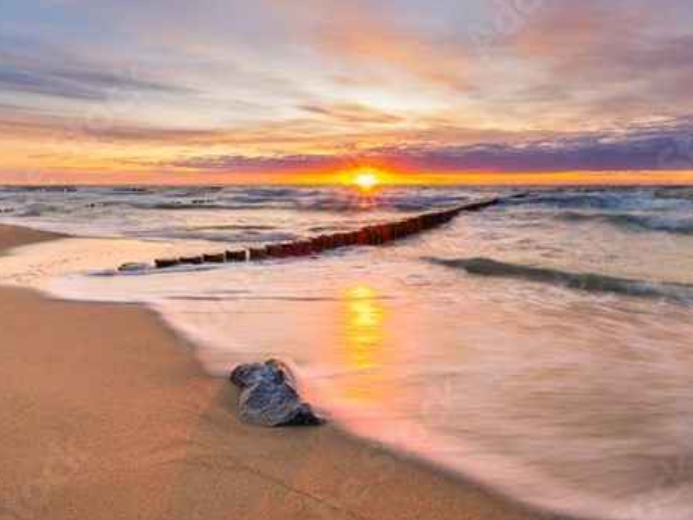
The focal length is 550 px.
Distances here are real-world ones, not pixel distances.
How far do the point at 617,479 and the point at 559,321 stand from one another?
14.0 feet

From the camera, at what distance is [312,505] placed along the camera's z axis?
8.53ft

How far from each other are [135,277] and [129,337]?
14.3 ft

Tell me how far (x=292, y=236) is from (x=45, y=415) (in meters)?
17.9

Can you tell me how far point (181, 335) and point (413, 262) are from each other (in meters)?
8.81

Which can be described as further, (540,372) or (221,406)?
(540,372)

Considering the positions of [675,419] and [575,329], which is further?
[575,329]

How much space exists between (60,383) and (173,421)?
1118 mm

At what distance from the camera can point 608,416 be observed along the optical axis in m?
4.08

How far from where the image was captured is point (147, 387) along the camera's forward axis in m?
3.94

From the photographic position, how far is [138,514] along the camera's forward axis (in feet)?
7.86

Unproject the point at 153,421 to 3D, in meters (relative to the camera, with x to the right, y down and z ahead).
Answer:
(-1.20, 1.01, 3.36)

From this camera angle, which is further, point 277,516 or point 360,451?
point 360,451

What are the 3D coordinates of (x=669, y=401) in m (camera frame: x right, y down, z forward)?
(2.49, 1.10, 4.50)

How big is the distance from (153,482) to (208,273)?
772 cm

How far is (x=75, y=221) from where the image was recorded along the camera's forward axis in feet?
84.9

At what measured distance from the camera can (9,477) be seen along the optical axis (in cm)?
259

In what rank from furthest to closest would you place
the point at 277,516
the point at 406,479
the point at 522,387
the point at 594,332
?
the point at 594,332 > the point at 522,387 > the point at 406,479 > the point at 277,516

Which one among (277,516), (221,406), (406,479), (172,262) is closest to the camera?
(277,516)

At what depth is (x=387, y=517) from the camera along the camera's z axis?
2555 millimetres

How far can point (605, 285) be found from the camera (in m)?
10.3

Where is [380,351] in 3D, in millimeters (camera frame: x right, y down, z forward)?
(323, 896, 5482)

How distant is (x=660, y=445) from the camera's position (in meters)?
3.64
